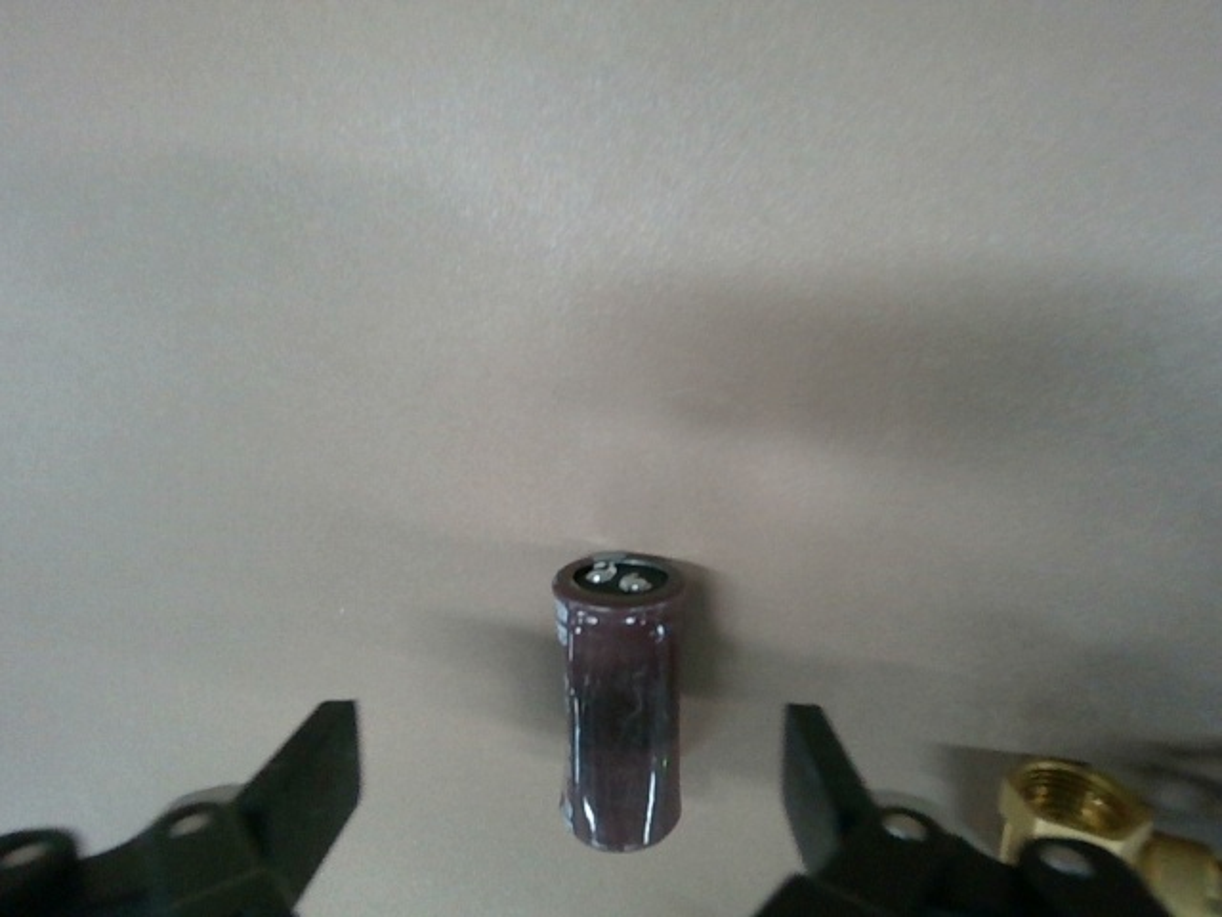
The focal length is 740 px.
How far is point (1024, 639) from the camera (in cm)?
16.1
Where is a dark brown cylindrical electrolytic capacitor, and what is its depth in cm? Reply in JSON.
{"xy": [617, 600], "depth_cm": 15.9}
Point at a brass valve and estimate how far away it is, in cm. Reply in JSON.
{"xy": [1054, 797], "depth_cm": 15.6}
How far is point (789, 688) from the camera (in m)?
0.178
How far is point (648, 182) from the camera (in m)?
0.157
